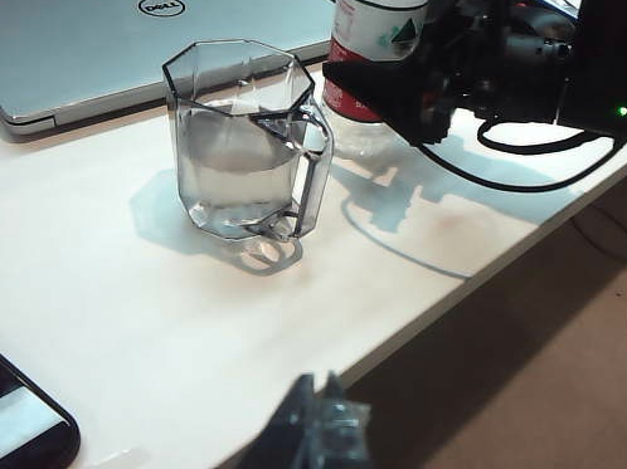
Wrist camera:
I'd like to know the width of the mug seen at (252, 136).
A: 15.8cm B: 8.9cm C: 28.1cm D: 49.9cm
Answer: B
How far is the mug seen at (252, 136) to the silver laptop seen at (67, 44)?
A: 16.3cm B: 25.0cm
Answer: B
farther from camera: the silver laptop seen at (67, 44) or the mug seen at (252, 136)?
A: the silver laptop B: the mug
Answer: A
